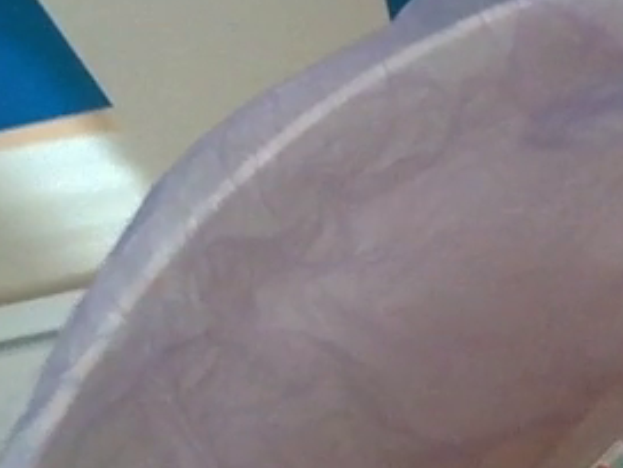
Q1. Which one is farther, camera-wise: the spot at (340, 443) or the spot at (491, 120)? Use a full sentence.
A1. Measured from the camera, the farther of the spot at (340, 443) and the spot at (491, 120) is the spot at (340, 443).

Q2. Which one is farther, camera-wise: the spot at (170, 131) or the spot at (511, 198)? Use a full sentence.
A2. Measured from the camera, the farther of the spot at (170, 131) and the spot at (511, 198) is the spot at (170, 131).

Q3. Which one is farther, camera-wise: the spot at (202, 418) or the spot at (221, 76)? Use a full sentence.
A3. Measured from the camera, the farther of the spot at (202, 418) and the spot at (221, 76) is the spot at (221, 76).

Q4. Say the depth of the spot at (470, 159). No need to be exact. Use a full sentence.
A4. The camera is separated from the spot at (470, 159) by 196 mm.

